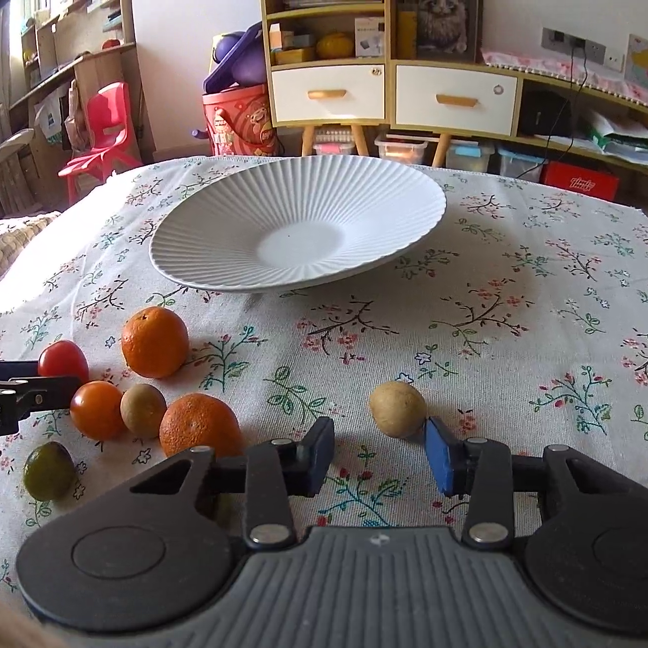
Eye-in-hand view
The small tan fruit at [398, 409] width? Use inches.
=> about 0.9 inches
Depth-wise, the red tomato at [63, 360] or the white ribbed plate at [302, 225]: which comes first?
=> the red tomato
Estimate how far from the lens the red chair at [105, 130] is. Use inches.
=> about 41.0 inches
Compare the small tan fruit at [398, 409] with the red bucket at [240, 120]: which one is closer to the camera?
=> the small tan fruit
